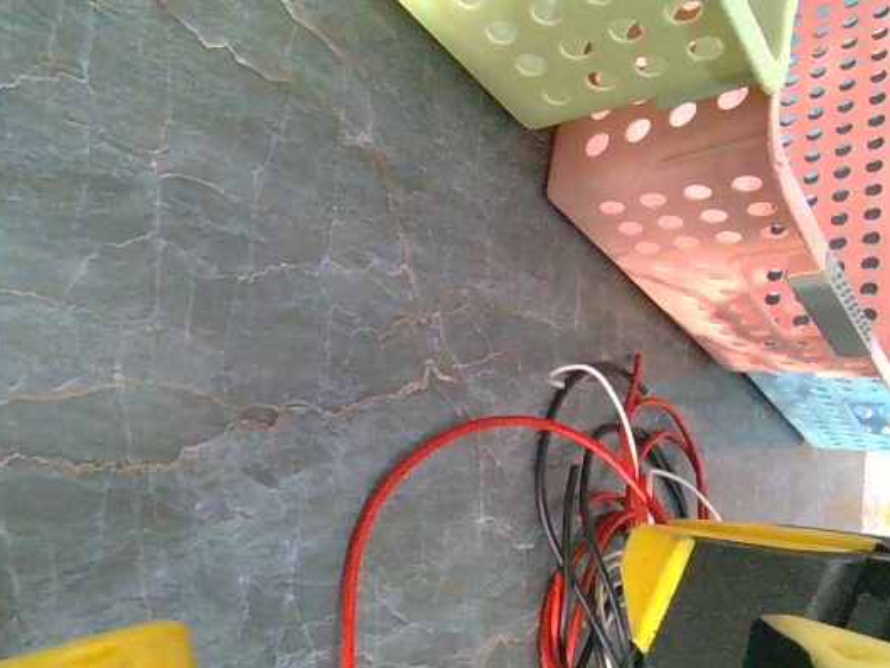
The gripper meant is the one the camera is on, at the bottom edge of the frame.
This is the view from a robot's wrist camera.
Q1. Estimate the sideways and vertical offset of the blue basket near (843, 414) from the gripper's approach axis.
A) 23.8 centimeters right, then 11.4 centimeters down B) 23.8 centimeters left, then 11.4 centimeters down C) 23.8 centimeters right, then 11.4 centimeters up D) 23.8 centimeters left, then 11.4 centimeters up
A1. A

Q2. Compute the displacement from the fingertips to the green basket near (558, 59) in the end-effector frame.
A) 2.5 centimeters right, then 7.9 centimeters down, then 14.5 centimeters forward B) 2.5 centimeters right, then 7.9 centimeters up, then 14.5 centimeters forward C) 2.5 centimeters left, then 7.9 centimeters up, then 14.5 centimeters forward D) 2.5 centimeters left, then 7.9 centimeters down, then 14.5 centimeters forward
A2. B

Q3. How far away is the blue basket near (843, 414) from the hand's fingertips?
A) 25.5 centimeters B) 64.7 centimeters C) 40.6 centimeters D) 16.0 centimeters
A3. C

